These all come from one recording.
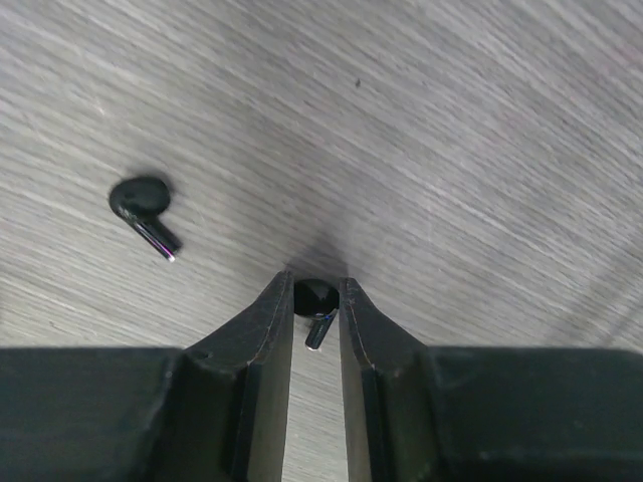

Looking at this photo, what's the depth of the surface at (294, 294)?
Around 14.3 cm
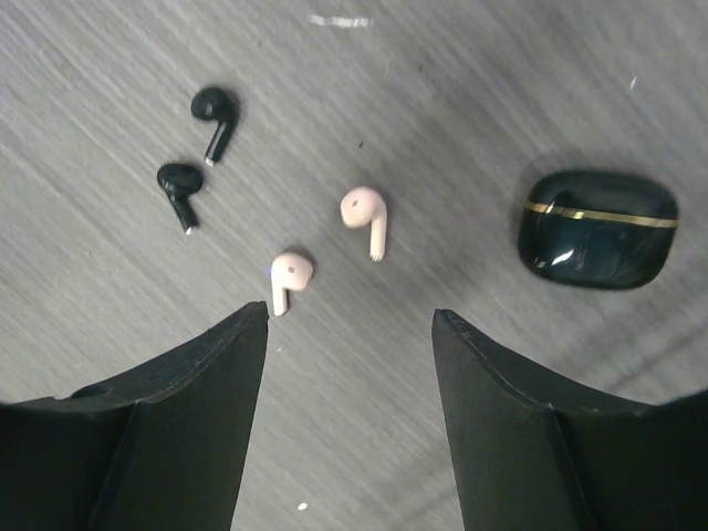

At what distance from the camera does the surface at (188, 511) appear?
Around 8.3 cm
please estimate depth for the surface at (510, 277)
Around 18.6 cm
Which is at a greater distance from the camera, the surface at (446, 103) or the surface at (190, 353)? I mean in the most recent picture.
The surface at (446, 103)
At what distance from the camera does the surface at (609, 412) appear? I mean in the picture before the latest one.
Around 3.0 cm
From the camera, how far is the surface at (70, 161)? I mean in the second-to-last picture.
Around 12.7 cm
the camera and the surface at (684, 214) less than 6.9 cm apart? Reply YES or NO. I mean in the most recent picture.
NO
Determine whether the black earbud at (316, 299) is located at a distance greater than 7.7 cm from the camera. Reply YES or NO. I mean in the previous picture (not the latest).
YES
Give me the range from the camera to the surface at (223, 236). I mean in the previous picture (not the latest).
Around 14.2 cm
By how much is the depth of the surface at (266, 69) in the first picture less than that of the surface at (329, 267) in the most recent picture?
7.4 cm
